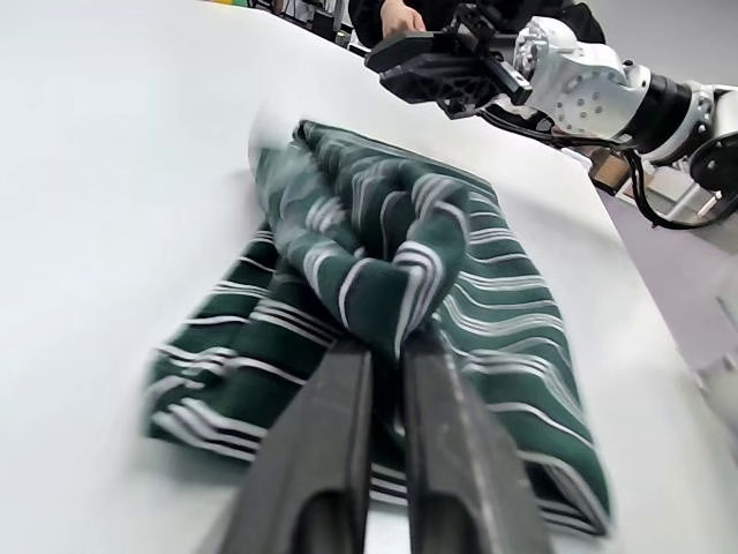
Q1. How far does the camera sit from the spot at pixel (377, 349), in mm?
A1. approximately 78 mm

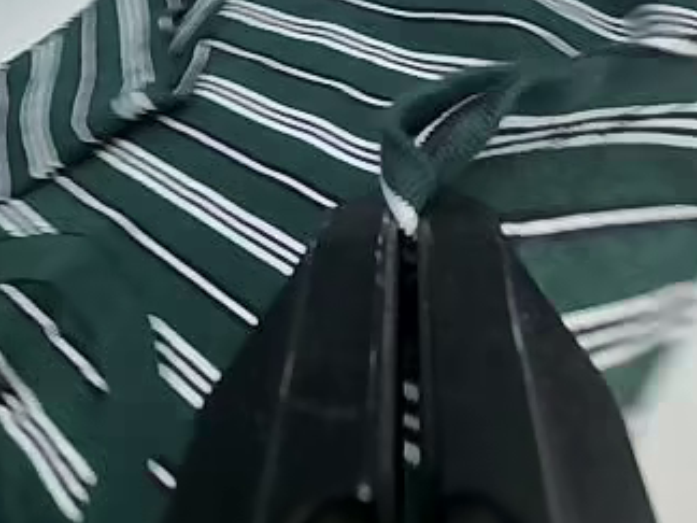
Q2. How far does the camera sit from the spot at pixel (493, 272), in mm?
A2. approximately 71 mm

